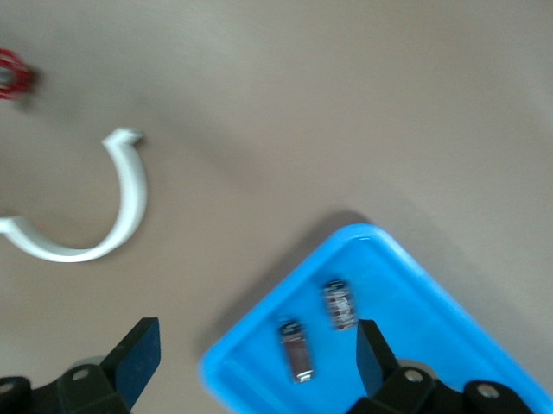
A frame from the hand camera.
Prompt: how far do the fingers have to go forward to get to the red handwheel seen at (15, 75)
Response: About 186 millimeters

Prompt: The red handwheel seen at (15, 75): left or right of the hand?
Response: Left

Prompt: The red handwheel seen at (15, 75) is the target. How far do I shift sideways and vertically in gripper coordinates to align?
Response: 254 millimeters left and 183 millimeters up

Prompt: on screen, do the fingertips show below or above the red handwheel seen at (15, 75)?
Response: Below

